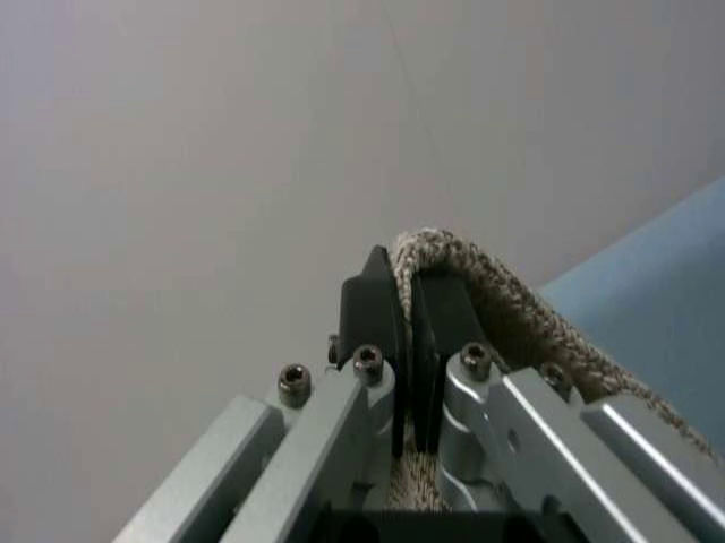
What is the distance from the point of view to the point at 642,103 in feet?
2.063

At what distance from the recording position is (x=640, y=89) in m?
0.627

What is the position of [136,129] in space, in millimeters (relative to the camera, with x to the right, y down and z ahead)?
(-417, -203, 682)

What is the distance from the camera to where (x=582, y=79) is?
63.4cm

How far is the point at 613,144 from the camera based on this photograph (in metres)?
0.637

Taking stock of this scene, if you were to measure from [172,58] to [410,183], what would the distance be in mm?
477

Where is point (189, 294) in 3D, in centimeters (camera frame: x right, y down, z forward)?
(-32.0, 3.0, 69.0)

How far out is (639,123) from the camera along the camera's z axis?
2.070ft

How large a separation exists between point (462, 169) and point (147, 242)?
59.3cm

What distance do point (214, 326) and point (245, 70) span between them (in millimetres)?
362

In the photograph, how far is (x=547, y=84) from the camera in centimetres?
63.9

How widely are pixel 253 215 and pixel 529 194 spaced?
1.640 ft

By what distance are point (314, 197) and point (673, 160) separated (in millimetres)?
629

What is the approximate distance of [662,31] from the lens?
621 millimetres

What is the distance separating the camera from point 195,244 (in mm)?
684

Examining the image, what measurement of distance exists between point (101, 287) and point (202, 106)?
1.078 feet

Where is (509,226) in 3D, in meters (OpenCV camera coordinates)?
(0.269, -0.063, 0.658)

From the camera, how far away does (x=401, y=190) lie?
2.166 feet
